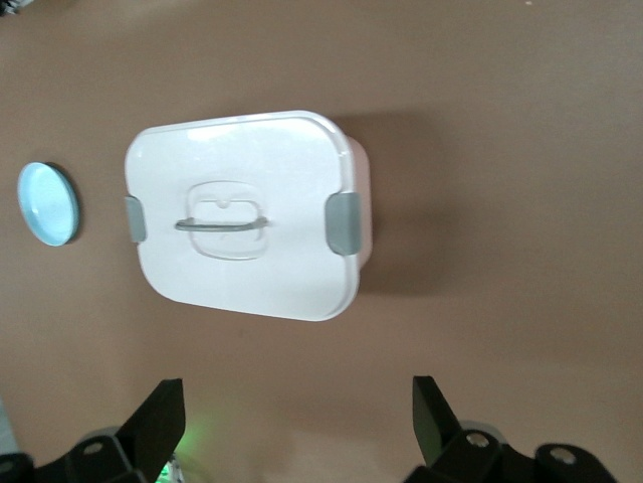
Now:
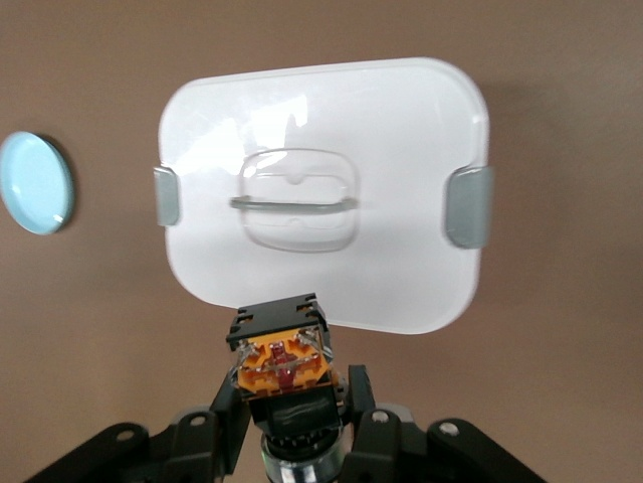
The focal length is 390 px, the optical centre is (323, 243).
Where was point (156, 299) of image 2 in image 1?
[150, 297]
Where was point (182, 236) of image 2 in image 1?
[149, 250]
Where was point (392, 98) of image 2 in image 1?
[281, 141]
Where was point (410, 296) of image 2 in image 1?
[310, 292]
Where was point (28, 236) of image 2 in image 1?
[47, 248]
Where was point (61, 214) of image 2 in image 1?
[71, 229]
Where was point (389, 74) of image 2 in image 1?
[277, 124]
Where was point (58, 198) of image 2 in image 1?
[67, 216]
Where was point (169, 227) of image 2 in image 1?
[139, 243]
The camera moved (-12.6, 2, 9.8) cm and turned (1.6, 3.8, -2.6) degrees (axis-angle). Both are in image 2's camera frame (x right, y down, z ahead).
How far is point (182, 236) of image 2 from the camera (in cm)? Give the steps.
In image 1: (149, 250)
Lens distortion: small
With the camera's turn undone = (149, 250) rotated by (-1.6, -3.8, 2.6) degrees = (116, 253)
Parallax in x = 116 - 182 = -66 px
Pixels from centre = 116 - 323 = -207 px
Depth = (focal length · move right - pixels from centre · move ahead) / parallax = (390 · (-12.6) - (-207) · 9.8) / (-66) = (-4914 - (-2028.6)) / (-66) = -2885.4 / (-66) = 43.7 cm
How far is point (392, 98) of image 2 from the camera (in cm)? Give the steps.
In image 1: (281, 141)
Lens distortion: small
With the camera's turn undone = (281, 141) rotated by (-1.6, -3.8, 2.6) degrees = (259, 149)
Parallax in x = 259 - 392 = -133 px
Pixels from centre = 259 - 323 = -64 px
Depth = (focal length · move right - pixels from centre · move ahead) / parallax = (390 · (-12.6) - (-64) · 9.8) / (-133) = (-4914 - (-627.2)) / (-133) = -4286.8 / (-133) = 32.2 cm
